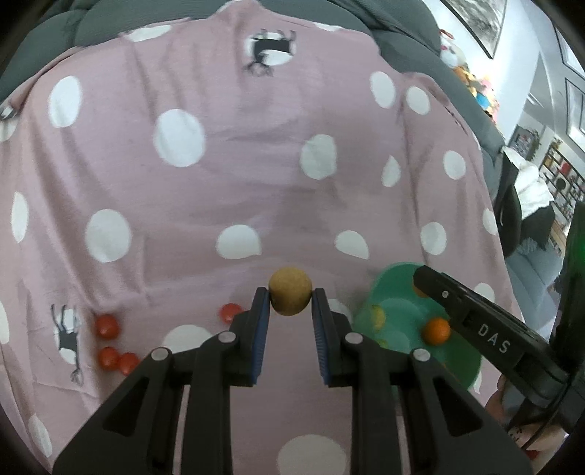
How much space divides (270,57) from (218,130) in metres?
0.123

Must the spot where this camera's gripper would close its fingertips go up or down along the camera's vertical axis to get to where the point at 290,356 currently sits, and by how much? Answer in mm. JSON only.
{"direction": "down", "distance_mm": 103}

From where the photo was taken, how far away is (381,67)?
0.283 metres

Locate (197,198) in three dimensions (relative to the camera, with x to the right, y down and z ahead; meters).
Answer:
(-0.126, -0.054, 0.278)

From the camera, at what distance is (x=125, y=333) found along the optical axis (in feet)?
0.669

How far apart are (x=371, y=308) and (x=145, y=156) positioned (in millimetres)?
312

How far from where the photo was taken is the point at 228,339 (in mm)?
76

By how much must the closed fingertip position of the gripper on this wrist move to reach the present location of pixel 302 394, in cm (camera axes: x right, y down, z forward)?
(1.2, 13.9, 7.8)

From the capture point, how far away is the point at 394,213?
43.8 centimetres

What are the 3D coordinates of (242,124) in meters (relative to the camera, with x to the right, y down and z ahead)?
(-0.061, -0.140, 0.244)

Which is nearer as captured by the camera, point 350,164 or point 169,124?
point 169,124

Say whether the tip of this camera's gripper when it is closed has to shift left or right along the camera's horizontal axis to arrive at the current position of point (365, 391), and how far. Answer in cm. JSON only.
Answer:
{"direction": "right", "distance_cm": 2.1}

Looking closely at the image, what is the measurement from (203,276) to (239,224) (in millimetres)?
102

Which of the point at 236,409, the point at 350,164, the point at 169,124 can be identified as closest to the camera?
the point at 236,409

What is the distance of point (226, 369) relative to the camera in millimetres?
66

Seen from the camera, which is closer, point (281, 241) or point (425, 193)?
point (281, 241)

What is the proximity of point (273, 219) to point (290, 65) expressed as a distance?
0.767 ft

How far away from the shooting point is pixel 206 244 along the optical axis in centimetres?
31.2

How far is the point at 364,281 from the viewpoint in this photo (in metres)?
0.337

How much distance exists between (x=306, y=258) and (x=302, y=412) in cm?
23.2

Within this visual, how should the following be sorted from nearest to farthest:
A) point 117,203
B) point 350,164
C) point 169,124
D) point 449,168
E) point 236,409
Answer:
point 236,409 → point 169,124 → point 117,203 → point 350,164 → point 449,168

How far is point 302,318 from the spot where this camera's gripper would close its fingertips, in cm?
14.8

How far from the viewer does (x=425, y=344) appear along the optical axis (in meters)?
0.280

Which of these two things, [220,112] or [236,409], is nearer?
[236,409]

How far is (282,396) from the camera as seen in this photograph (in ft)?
0.670

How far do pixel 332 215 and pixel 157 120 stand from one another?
31.7cm

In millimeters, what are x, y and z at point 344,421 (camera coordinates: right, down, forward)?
(57, 201, 182)
